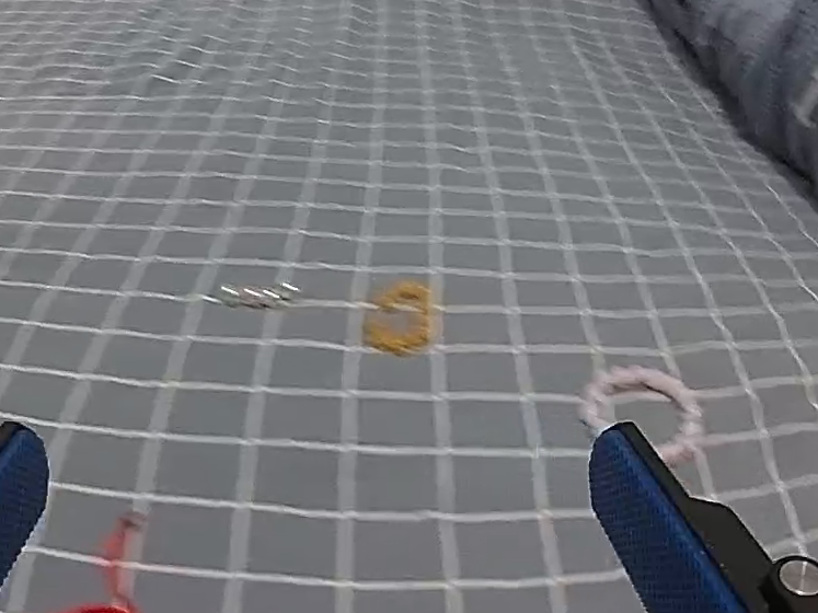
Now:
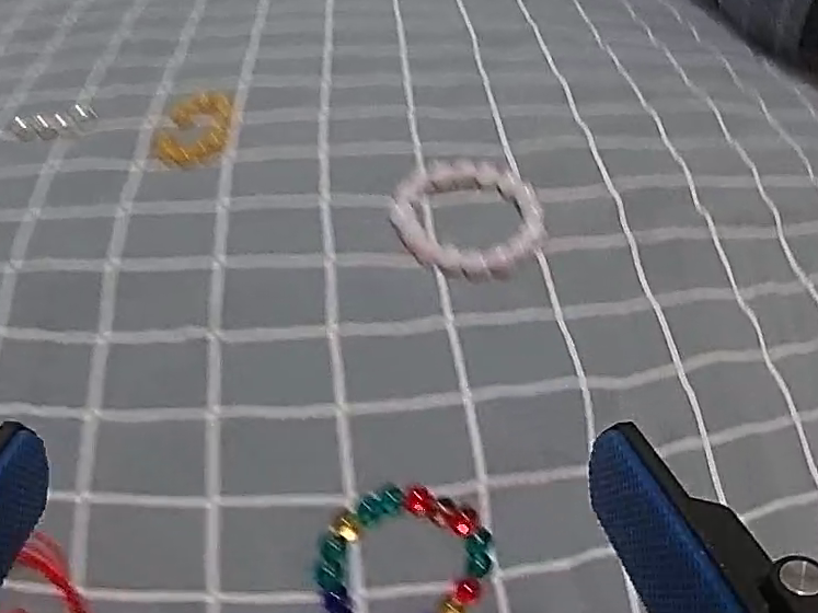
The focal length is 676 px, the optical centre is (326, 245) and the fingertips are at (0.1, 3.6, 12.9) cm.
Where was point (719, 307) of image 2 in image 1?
out of view
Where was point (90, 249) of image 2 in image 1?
[324, 431]
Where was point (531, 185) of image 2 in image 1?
[688, 387]
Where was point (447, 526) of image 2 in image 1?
out of view
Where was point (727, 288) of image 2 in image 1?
out of view
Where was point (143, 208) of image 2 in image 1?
[368, 394]
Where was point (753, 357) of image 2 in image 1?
out of view
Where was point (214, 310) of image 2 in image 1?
[443, 494]
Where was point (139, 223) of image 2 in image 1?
[366, 408]
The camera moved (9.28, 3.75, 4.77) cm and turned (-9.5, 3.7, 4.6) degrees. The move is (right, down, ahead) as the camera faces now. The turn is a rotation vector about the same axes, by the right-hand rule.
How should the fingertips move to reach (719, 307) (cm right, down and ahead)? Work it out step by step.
Same point in image 1: out of view, so can't triangulate
Depth ≈ 28.0 cm
Right of the camera ≈ 18.6 cm
Down from the camera ≈ 2.9 cm
Offset = (right, down, depth) − fingertips = (18.6, 2.9, 28.0) − (0.1, 3.6, 12.9) = (18.5, -0.7, 15.1) cm
Between the fingers? no
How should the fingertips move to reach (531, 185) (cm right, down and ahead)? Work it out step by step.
Same point in image 1: (688, 387)
Lens distortion: too large to triangulate
Depth ≈ 32.6 cm
Right of the camera ≈ 10.2 cm
Down from the camera ≈ -3.0 cm
Offset = (right, down, depth) − fingertips = (10.2, -3.0, 32.6) − (0.1, 3.6, 12.9) = (10.1, -6.6, 19.7) cm
Between the fingers? no
